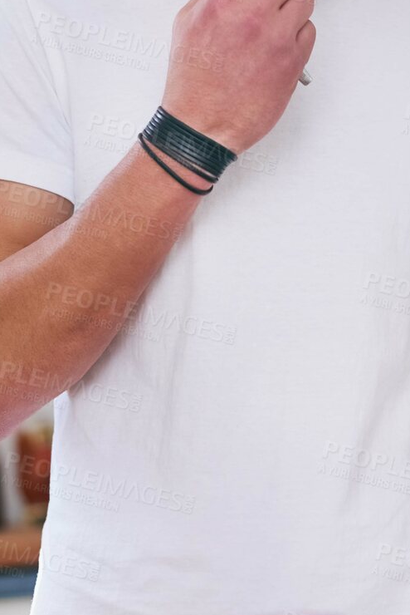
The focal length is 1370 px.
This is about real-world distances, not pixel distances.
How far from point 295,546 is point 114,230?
297mm

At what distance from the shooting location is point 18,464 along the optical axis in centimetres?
273

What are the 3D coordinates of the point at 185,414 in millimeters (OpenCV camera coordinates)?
(-15, 85, 1110)

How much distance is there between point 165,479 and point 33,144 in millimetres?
286

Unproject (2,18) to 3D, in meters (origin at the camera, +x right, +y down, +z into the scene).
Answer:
(-0.17, -0.24, 1.14)

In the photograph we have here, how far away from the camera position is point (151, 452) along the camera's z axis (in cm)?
112

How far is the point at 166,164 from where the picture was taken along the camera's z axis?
0.97 metres

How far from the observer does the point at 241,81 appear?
3.28ft

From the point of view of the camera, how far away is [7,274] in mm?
1015

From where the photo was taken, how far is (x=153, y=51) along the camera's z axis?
117 cm

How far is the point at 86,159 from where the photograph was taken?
3.69 ft

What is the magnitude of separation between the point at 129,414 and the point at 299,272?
18cm

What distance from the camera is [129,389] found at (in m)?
1.13

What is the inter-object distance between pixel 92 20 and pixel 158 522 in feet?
1.38

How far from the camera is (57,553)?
1.13 m

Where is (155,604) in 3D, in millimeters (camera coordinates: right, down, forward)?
(-37, 225, 1069)

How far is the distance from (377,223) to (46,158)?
0.28m

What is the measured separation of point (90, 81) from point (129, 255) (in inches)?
8.5
